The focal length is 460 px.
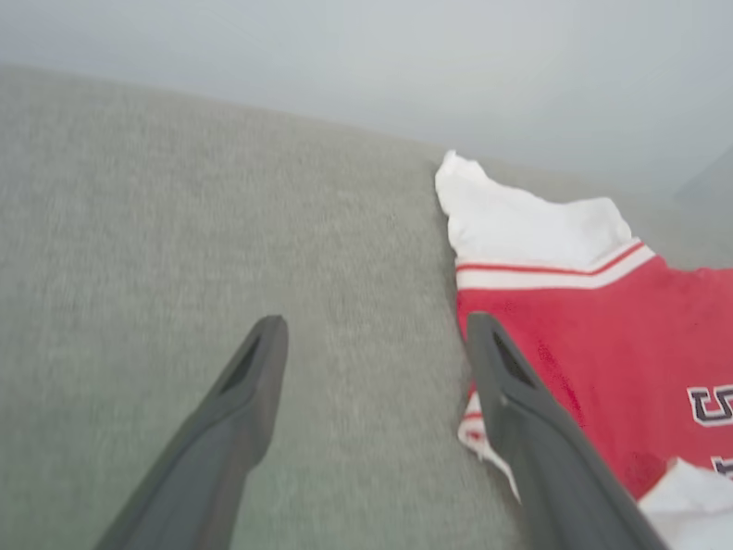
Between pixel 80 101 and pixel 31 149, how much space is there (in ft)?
0.151

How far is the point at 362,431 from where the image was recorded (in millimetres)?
178

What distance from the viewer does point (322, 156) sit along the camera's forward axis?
277 mm

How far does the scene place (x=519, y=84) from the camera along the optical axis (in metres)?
0.490

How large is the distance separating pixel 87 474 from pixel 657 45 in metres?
0.624

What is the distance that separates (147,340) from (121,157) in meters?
0.106

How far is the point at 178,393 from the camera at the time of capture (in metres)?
0.165

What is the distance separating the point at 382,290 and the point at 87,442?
0.428 feet

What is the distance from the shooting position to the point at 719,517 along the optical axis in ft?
0.605

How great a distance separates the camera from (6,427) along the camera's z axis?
144 millimetres

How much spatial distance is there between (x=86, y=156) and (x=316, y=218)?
0.374 ft

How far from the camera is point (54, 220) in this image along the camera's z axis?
192 millimetres

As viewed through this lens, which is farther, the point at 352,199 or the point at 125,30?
the point at 125,30

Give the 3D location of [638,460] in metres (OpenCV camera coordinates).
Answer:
(0.127, 0.087, 0.211)

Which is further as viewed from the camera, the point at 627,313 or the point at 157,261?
the point at 627,313

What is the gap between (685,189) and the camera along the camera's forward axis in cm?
73.2

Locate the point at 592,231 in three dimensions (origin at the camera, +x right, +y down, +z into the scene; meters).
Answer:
(0.155, -0.030, 0.305)

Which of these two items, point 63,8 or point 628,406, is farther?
point 63,8

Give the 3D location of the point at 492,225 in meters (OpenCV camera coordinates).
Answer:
(0.077, -0.031, 0.277)

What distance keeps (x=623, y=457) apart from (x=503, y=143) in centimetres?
43.3

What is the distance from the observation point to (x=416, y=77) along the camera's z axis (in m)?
0.457

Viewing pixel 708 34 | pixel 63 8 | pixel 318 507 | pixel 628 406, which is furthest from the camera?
pixel 708 34

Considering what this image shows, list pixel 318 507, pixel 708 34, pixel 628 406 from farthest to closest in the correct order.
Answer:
pixel 708 34
pixel 628 406
pixel 318 507
